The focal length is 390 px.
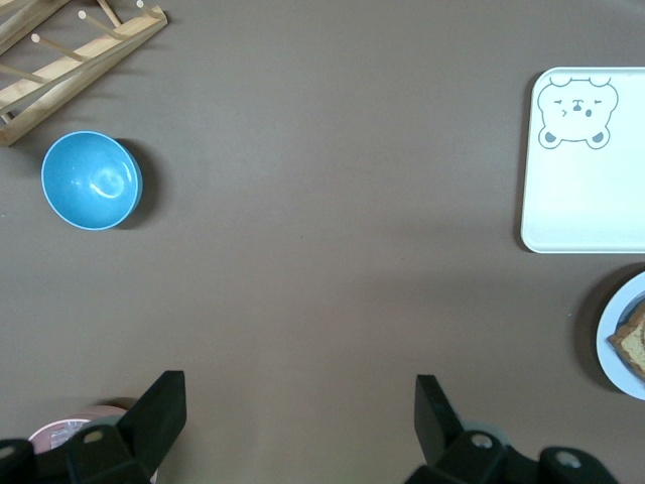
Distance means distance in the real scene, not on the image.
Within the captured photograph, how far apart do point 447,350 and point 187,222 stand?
0.45m

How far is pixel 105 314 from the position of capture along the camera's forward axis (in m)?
0.62

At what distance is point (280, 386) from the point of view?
634 mm

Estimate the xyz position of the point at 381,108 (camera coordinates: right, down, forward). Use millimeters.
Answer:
(81, -200, 566)

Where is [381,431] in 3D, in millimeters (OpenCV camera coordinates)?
(93, 306, 645)

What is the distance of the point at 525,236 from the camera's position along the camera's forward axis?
589 millimetres

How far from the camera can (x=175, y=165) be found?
580 millimetres

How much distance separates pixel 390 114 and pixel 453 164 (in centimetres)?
11.9

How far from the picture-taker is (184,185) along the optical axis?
0.58 metres

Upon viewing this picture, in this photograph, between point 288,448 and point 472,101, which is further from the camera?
point 288,448

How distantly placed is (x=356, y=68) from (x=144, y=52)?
30.4 centimetres

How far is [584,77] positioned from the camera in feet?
1.82

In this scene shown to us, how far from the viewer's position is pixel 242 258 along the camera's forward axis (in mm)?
602

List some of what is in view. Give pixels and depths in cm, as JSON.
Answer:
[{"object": "plate", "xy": [607, 331], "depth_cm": 58.6}]

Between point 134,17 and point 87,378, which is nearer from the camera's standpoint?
point 134,17

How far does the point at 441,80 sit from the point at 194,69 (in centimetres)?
35.7

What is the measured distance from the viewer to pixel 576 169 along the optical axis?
1.891 ft
